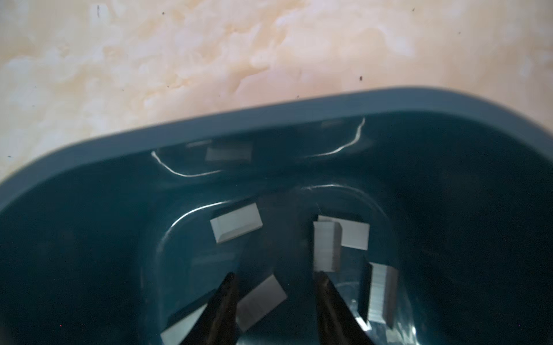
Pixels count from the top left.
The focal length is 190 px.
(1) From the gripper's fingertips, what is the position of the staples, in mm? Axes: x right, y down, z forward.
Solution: (-19, -26, 8)
